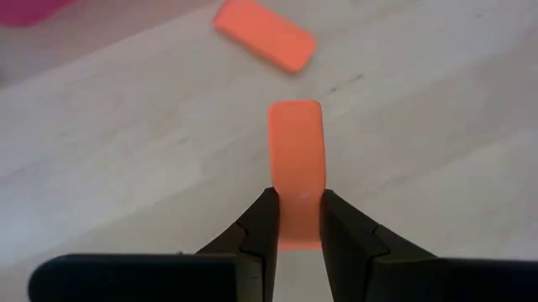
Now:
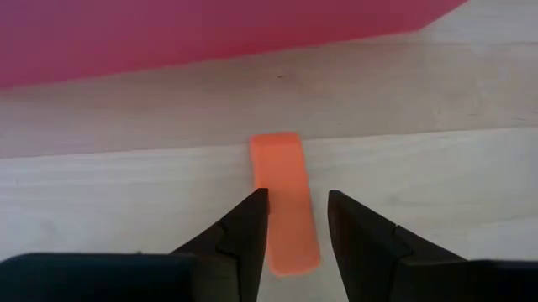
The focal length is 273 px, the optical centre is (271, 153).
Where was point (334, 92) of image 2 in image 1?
out of view
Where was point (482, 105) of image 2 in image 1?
out of view
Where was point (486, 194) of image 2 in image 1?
out of view
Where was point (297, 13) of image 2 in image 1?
out of view
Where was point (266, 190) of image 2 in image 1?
on the gripper
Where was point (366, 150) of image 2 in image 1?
out of view
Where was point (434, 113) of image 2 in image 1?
out of view
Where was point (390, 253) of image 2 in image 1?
on the gripper
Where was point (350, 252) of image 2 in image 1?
on the gripper
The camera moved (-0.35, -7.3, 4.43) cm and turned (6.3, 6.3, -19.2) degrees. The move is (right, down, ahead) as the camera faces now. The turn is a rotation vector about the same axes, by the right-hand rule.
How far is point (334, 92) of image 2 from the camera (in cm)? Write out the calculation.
Same point in image 1: out of view, so can't triangulate
Depth: about 12.8 cm
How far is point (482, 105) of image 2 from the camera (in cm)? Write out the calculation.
Same point in image 1: out of view, so can't triangulate
Depth: about 13.9 cm
